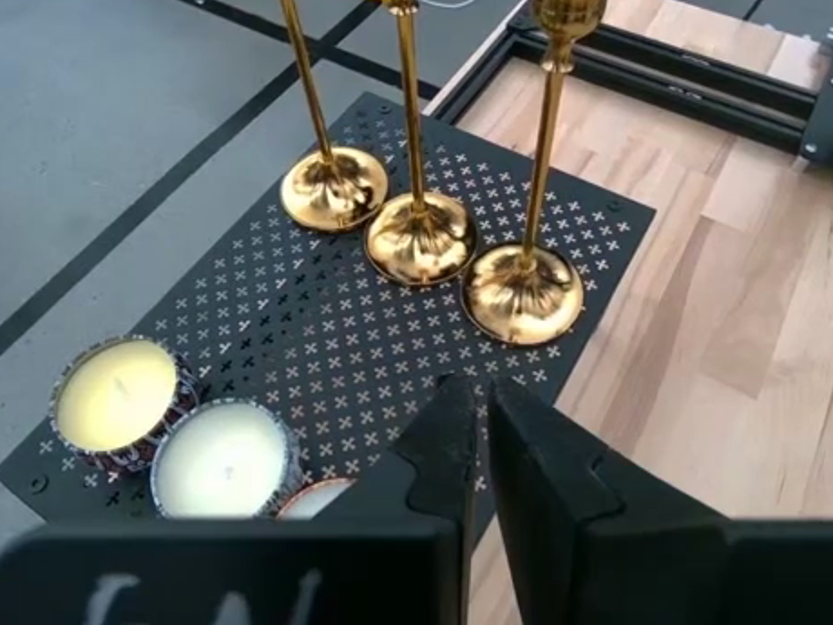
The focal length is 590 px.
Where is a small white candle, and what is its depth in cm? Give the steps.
Pixel: (227, 473)
Edge pixels: (156, 459), (296, 459)
Size in the image = 296 - 156 = 140 px
Physical size ~ 6.1 cm
Depth = focal length * physical size / size in the image = 590 * 6.1 / 140 = 25.7 cm
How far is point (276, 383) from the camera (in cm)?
30.6
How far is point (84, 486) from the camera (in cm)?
27.9
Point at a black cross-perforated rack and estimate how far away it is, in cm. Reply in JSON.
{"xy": [299, 334], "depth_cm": 32.1}
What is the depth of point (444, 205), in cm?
34.8
